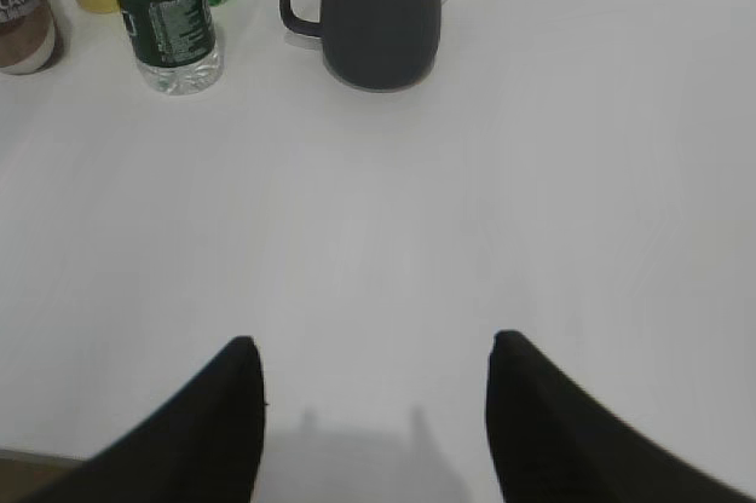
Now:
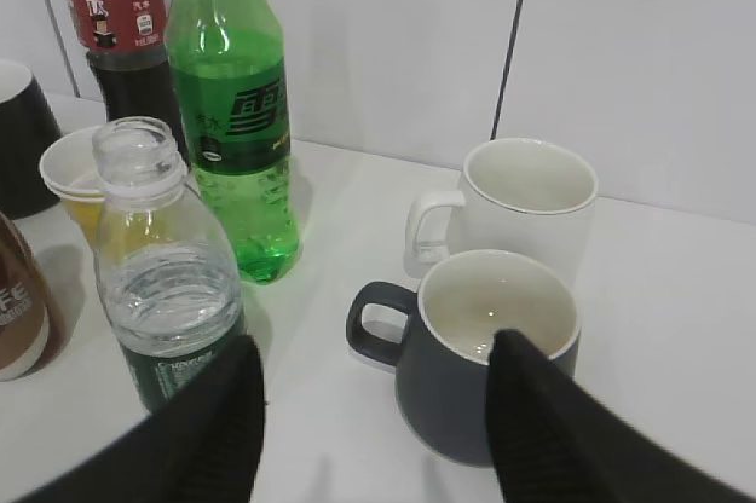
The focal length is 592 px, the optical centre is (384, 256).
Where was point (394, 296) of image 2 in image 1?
out of view
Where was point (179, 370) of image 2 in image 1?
[165, 11]
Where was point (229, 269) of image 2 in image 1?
out of view
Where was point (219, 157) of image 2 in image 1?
out of view
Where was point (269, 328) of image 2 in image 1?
[222, 32]
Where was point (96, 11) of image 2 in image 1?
out of view
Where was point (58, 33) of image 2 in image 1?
out of view
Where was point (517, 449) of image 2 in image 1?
on the gripper
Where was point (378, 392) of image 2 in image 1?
[311, 61]
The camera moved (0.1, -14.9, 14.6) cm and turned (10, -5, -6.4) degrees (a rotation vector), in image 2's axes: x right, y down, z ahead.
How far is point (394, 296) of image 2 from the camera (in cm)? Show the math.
Same point in image 1: out of view, so can't triangulate
Depth by eye: about 29.9 cm
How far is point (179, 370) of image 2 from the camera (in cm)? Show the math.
Same point in image 1: (165, 11)
Lens distortion: small
Corrected for the turn = (165, 11) rotated by (-10, 5, 6.4) degrees = (253, 111)
Shift in y = 111 - 370 = -259 px
Pixels from centre = 111 - 256 = -145 px
Depth = (focal length * move down - pixels from centre * move ahead) / shift = (592 * (-14.9) - (-145) * 14.6) / (-259) = (-8820.8 - (-2117)) / (-259) = -6703.8 / (-259) = 25.9 cm
